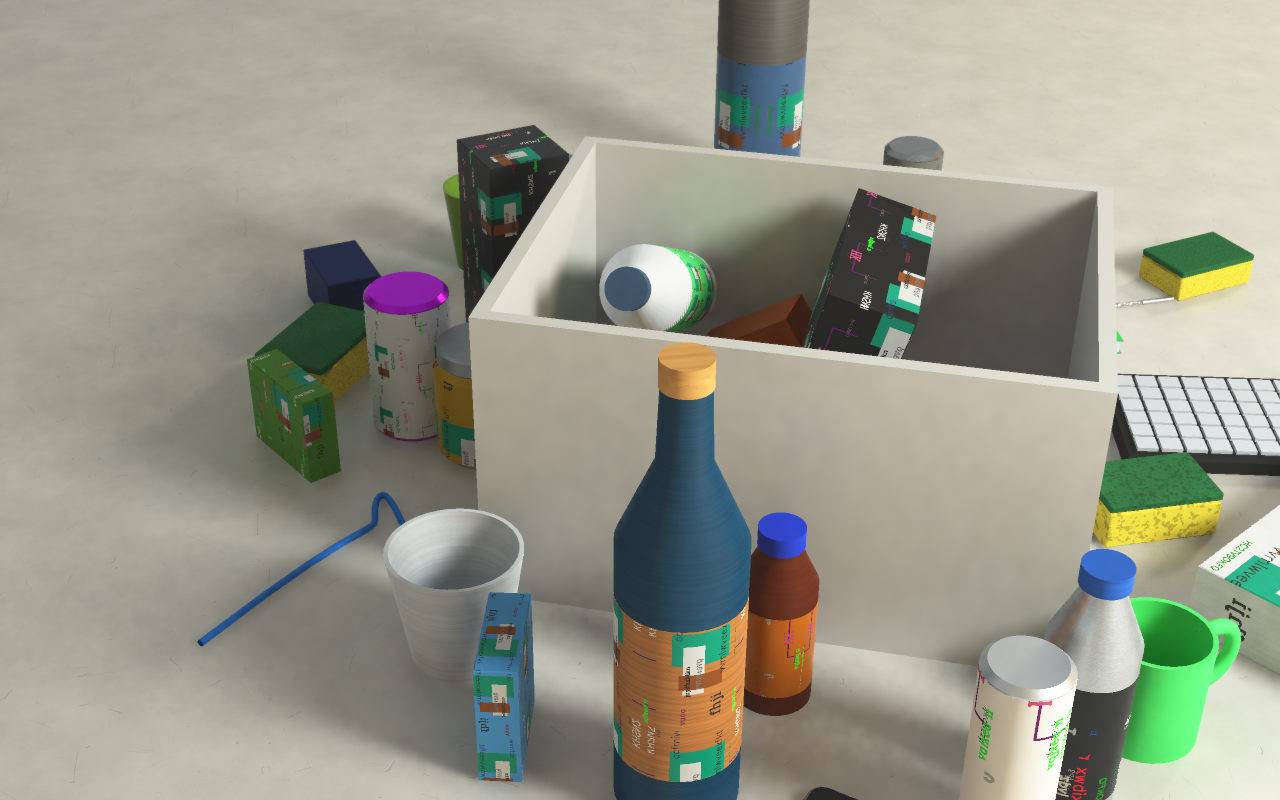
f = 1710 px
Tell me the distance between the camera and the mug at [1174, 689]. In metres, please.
The mug at [1174, 689] sits about 1.03 m away.

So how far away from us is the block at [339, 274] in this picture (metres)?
The camera is 1.50 m from the block at [339, 274].

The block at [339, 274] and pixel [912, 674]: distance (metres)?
Just about 0.65 m.

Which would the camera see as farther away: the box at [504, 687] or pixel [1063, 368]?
That would be pixel [1063, 368].

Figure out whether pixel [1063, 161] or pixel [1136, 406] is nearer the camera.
Pixel [1136, 406] is the nearer one.

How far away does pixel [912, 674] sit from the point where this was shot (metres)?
Depth: 1.13 m.

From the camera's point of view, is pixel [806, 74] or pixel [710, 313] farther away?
I think pixel [806, 74].

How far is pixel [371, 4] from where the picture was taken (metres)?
The camera is 2.26 m from pixel [371, 4].

